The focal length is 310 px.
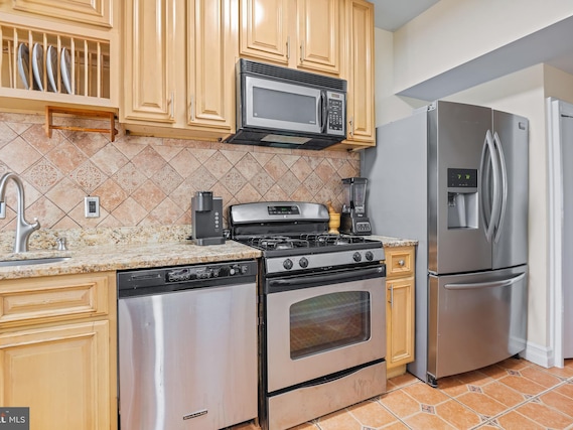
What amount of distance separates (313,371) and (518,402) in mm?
1255

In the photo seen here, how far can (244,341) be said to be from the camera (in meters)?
1.55

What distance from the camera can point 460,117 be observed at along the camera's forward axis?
2.02 meters

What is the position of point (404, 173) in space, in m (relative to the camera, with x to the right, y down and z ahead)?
(0.82, -0.29, 2.19)

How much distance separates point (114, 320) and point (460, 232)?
202cm

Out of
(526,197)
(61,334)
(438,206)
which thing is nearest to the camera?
(61,334)

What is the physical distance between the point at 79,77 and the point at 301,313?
1818 millimetres

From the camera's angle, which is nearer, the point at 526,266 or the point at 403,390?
the point at 403,390

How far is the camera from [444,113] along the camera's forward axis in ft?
6.47

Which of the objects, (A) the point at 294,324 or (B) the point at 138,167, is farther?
(B) the point at 138,167

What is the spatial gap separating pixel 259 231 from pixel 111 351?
3.72 feet

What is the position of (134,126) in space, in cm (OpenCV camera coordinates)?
(-87, -51, 178)

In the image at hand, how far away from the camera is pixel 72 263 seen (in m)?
1.28

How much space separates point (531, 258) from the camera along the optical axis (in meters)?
2.38

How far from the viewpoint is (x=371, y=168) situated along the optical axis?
254 centimetres

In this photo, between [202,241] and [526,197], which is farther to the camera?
[526,197]

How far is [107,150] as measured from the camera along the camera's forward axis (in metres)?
1.89

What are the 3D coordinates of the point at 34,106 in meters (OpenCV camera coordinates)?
(-1.33, -0.57, 1.63)

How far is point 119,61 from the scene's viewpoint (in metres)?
1.64

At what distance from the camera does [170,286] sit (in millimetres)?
1404

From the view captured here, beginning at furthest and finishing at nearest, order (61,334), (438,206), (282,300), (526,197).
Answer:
1. (526,197)
2. (438,206)
3. (282,300)
4. (61,334)

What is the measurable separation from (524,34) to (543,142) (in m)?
0.78

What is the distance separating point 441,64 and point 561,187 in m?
1.26
